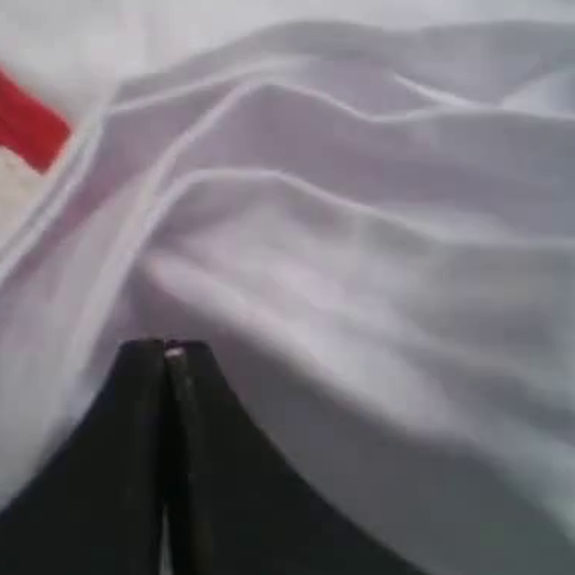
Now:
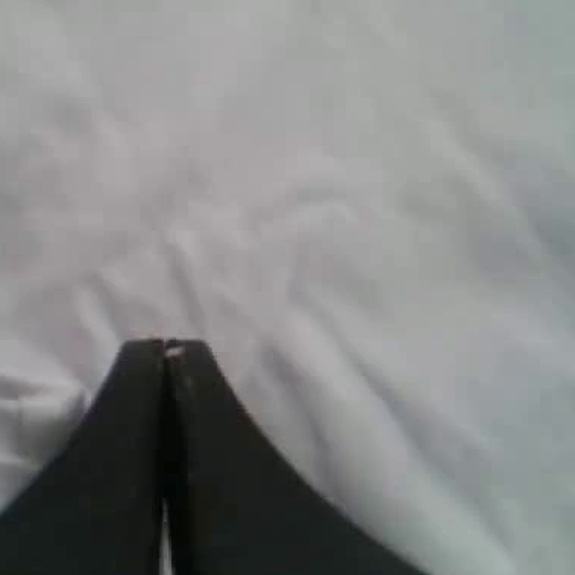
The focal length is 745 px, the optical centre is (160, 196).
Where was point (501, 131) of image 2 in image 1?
out of view
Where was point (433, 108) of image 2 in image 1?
out of view
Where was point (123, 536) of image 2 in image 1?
on the gripper
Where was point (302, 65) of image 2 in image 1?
out of view
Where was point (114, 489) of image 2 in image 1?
on the gripper
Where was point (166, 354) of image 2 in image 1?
on the gripper
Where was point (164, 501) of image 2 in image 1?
on the gripper
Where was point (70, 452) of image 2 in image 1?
on the gripper
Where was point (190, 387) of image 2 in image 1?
on the gripper
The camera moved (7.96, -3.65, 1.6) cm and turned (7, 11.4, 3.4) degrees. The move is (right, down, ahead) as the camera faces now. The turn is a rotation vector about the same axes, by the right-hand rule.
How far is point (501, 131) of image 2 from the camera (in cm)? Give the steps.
Same point in image 1: out of view, so can't triangulate
Depth by eye ≈ 14.7 cm
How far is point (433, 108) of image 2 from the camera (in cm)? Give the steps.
Same point in image 1: out of view, so can't triangulate
Depth by eye ≈ 14.9 cm
